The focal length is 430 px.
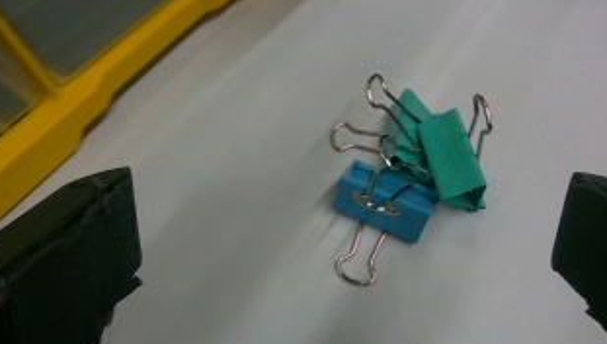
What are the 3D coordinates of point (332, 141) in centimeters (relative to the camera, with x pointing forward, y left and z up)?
(22.1, -1.5, 1.6)

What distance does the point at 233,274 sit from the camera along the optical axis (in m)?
0.189

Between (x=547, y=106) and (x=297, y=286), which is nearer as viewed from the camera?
(x=297, y=286)

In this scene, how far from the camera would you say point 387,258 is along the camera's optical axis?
0.192m

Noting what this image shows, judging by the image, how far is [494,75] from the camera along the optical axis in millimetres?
243

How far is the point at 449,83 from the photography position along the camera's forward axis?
0.789 ft

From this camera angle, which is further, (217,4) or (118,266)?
(217,4)

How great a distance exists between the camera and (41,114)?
201 mm

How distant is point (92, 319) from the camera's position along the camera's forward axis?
0.237 feet

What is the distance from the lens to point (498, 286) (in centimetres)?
18.6

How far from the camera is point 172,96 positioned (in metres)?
0.236

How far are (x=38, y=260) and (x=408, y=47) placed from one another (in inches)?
9.25

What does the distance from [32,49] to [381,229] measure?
176 millimetres

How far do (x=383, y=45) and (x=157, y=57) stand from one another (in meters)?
0.135

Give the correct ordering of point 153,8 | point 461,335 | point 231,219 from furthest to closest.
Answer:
point 153,8 > point 231,219 > point 461,335

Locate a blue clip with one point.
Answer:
(387, 204)

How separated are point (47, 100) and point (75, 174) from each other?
38 mm

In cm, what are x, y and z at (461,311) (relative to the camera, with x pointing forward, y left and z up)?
(18.1, -6.8, -6.0)
